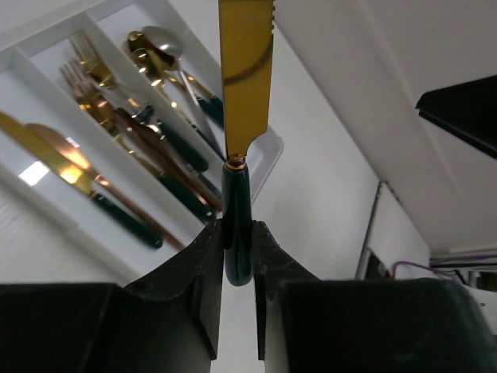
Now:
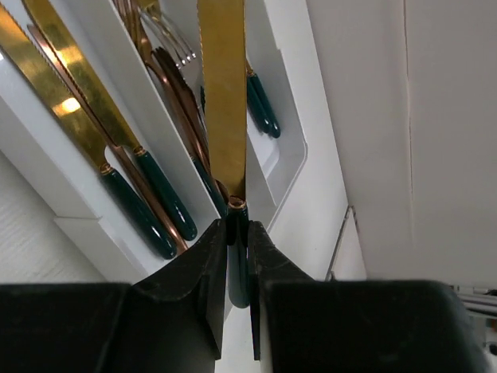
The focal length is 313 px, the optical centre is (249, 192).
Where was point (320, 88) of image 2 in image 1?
[308, 83]
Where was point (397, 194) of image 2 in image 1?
[425, 158]
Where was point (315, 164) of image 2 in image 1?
[317, 152]
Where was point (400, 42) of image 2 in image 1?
[363, 18]
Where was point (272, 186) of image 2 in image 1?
[256, 181]
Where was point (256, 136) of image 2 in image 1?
hidden
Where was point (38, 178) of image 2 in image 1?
[48, 209]
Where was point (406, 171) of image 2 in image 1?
[423, 133]
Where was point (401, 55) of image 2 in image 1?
[370, 28]
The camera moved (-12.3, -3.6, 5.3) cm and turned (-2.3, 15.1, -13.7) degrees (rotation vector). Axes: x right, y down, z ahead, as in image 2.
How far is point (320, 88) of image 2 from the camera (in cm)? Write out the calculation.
Same point in image 1: (308, 83)
Lens distortion: small
Without the rotation = (308, 83) rotated by (2.3, -15.1, 13.7) degrees = (251, 79)
Disparity in x = 251 - 320 = -69 px
Pixels from centre = 251 - 249 = 2 px
Depth = (focal length * move right - pixels from centre * move ahead) / disparity = (313 * (-12.3) - 2 * 5.3) / (-69) = (-3849.9 - 10.6) / (-69) = -3860.5 / (-69) = 55.9 cm
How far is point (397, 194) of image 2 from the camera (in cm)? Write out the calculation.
Same point in image 1: (425, 158)
Lens distortion: small
Without the rotation = (425, 158) rotated by (2.3, -15.1, 13.7) degrees = (333, 179)
Disparity in x = 333 - 397 = -64 px
Pixels from centre = 333 - 249 = 84 px
Depth = (focal length * move right - pixels from centre * move ahead) / disparity = (313 * (-12.3) - 84 * 5.3) / (-64) = (-3849.9 - 445.2) / (-64) = -4295.1 / (-64) = 67.1 cm
